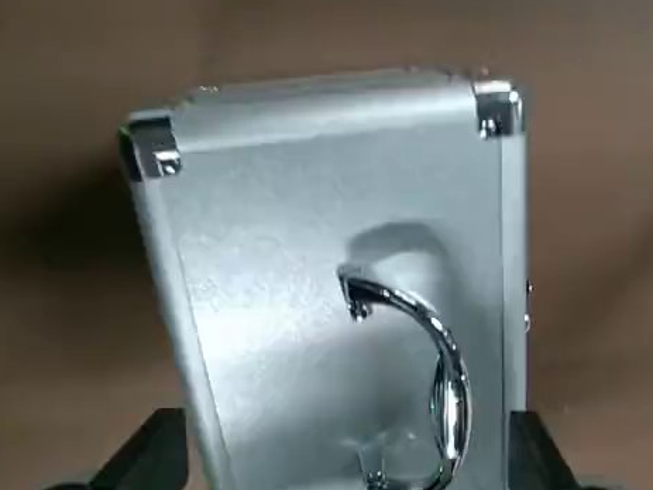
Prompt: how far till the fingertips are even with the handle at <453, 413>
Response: 7.2 cm

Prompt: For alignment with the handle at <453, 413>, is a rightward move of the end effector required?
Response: yes

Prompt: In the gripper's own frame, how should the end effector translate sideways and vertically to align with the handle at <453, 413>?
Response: 3.8 cm to the right, 3.1 cm down

